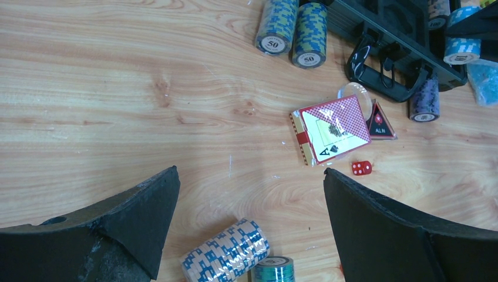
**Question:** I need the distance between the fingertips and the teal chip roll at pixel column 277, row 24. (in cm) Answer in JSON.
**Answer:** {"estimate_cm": 19.0}

